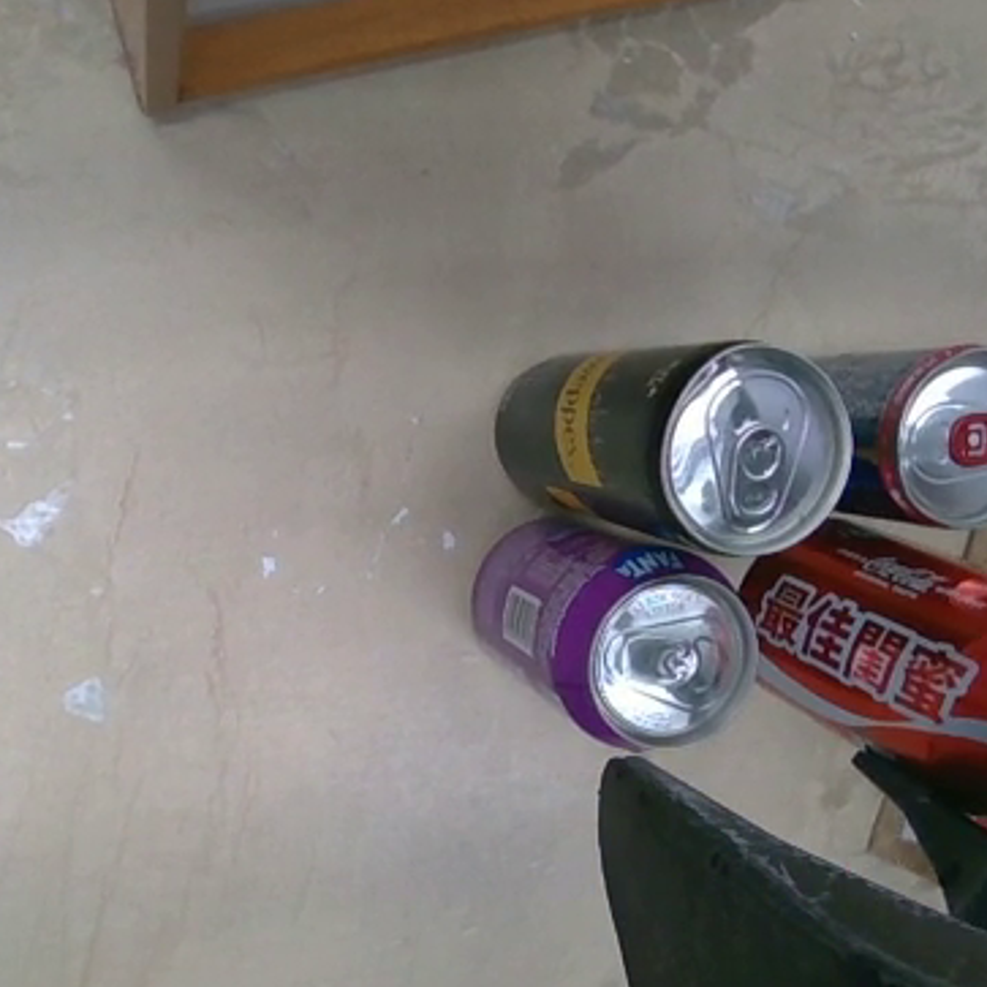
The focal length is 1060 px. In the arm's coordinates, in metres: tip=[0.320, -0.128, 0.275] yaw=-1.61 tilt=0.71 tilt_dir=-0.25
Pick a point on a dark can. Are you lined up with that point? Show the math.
Dark can: pixel (713, 447)
Going straight down, the gripper lands at: (191, 578)
Offset right in the image ≈ 0.126 m
Offset up in the image ≈ 0.048 m
Image right, in the arm's axes = (cos(yaw), sin(yaw)) = (cos(-1.61), sin(-1.61)) = (-0.039, -0.999)
Image up, in the arm's axes = (-sin(yaw), cos(yaw)) = (0.999, -0.039)
Move = offset right × image right + offset up × image up = 0.126 × (-0.039, -0.999) + 0.048 × (0.999, -0.039) = (0.043, -0.128) m
New position = tip + move = (0.320, -0.128) + (0.043, -0.128) = (0.363, -0.256) m
Length of the move = √(0.043² + (-0.128)²) = 0.135 m
Lined up (within 0.02 m)? 0.135 ≥ 0.02, so no
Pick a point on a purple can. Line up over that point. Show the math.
Purple can: pixel (634, 634)
Going straight down, the gripper lands at: (191, 578)
Offset right in the image ≈ 0.124 m
Offset up in the image ≈ -0.006 m
Image right, in the arm's axes = (cos(yaw), sin(yaw)) = (cos(-1.61), sin(-1.61)) = (-0.039, -0.999)
Image up, in the arm's axes = (-sin(yaw), cos(yaw)) = (0.999, -0.039)
Move = offset right × image right + offset up × image up = 0.124 × (-0.039, -0.999) + (-0.006) × (0.999, -0.039) = (-0.011, -0.124) m
New position = tip + move = (0.320, -0.128) + (-0.011, -0.124) = (0.309, -0.252) m
Length of the move = √((-0.011)² + (-0.124)²) = 0.124 m
Lined up already (within 0.02 m)? 0.124 ≥ 0.02, so no
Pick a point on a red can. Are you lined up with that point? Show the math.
Red can: pixel (906, 648)
Going straight down, the gripper lands at: (191, 578)
Offset right in the image ≈ 0.188 m
Offset up in the image ≈ -0.006 m
Image right, in the arm's axes = (cos(yaw), sin(yaw)) = (cos(-1.61), sin(-1.61)) = (-0.039, -0.999)
Image up, in the arm's axes = (-sin(yaw), cos(yaw)) = (0.999, -0.039)
Move = offset right × image right + offset up × image up = 0.188 × (-0.039, -0.999) + (-0.006) × (0.999, -0.039) = (-0.013, -0.188) m
New position = tip + move = (0.320, -0.128) + (-0.013, -0.188) = (0.307, -0.316) m
Length of the move = √((-0.013)² + (-0.188)²) = 0.188 m
Lined up (within 0.02 m)? 0.188 ≥ 0.02, so no
